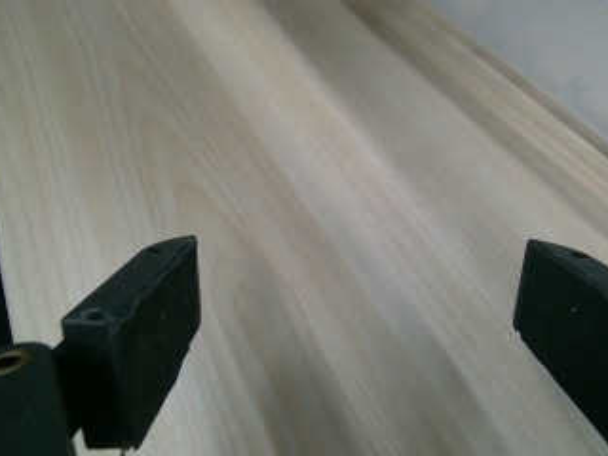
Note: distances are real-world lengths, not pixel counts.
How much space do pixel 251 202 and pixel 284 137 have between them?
0.112 feet

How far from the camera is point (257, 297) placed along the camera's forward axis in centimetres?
13.9

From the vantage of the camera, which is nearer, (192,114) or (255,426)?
(255,426)

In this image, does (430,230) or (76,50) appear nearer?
(430,230)

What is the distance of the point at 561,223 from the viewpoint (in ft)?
0.473

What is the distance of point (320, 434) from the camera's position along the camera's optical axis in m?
0.117

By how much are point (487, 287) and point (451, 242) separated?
0.020m

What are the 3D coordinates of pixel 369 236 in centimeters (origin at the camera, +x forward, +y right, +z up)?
(14.7, 2.3, -0.3)

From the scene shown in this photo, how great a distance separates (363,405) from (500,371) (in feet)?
0.139

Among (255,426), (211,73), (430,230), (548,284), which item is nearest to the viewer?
(548,284)

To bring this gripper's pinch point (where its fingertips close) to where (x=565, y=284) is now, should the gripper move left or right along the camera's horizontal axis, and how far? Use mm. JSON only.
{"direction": "right", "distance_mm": 33}

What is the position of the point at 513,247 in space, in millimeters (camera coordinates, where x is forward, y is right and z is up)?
(141, 73, -7)

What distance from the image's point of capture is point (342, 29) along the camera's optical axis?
208 millimetres

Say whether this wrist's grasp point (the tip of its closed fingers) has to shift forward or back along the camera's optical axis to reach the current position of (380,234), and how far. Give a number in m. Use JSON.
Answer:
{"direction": "forward", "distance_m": 0.035}

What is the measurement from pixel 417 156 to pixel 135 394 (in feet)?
0.434

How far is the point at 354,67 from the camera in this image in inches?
7.59

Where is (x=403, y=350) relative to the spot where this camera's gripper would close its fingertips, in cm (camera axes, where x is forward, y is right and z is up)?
(1.4, 1.8, -3.1)

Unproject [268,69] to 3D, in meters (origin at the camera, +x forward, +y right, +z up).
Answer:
(0.196, -0.017, 0.075)

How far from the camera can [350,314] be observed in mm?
134

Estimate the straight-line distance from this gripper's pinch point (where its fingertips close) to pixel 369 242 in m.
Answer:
0.036

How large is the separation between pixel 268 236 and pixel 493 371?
0.085m

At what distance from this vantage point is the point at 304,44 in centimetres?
20.4

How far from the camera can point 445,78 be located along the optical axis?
0.185m

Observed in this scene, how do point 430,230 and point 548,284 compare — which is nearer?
point 548,284

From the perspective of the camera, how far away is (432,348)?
0.414 ft

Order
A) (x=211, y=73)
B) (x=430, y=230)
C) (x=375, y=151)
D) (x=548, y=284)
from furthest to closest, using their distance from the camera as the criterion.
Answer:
1. (x=211, y=73)
2. (x=375, y=151)
3. (x=430, y=230)
4. (x=548, y=284)

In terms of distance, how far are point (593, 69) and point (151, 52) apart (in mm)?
194
